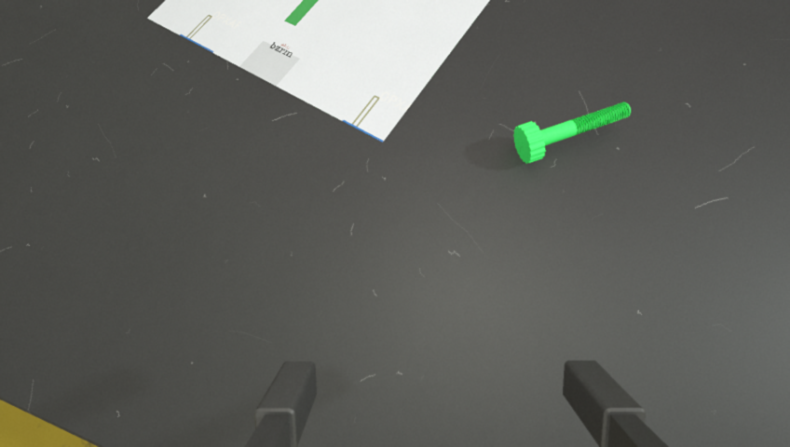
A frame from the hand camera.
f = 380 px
the bolt along-axis offset from the jaw tips: 84 millimetres.
the bolt left-right relation to gripper: Right.
required vertical fingertip shift to the bolt, wrist frame: 72 millimetres up.
pixel (47, 274) side relative to gripper (left/right): Left.
wrist-cam TCP alignment to pixel (457, 116): 20 millimetres to the right, then 87 millimetres up.
end effector aim correction toward pixel (239, 106): 111 millimetres to the left, then 96 millimetres up.
